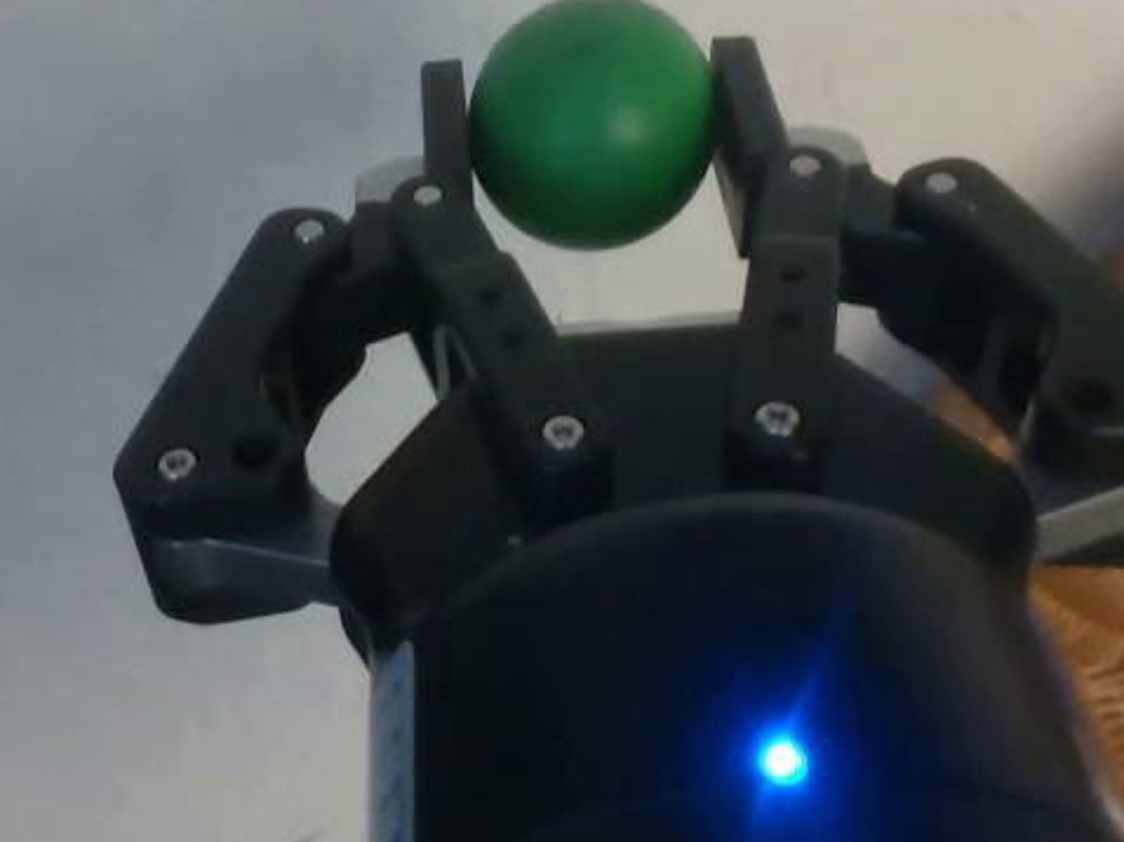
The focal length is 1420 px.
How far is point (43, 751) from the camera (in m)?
0.497
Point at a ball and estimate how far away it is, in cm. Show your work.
Pixel: (593, 118)
Edge pixels: (471, 121), (713, 121)
Size in the image = 713 − 471 = 242 px
Actual size ≈ 3.4 cm
Distance = focal length × actual size ÷ size in the image = 1420 × 3.4 ÷ 242 = 20.0 cm
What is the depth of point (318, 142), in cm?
36.4
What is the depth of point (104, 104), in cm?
35.6
